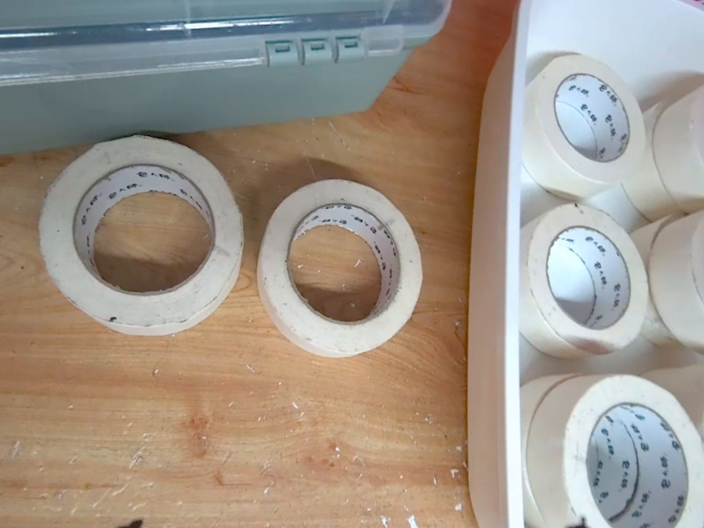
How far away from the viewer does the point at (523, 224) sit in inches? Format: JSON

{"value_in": 15.5}

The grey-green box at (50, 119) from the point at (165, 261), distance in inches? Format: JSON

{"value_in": 4.0}

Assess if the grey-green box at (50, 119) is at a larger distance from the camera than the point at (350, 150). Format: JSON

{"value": false}

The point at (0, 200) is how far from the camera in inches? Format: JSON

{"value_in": 11.3}

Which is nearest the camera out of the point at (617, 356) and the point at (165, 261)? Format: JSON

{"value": "point at (165, 261)"}

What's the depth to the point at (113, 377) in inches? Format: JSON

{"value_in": 10.9}

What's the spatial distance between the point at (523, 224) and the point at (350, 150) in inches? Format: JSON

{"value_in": 6.4}

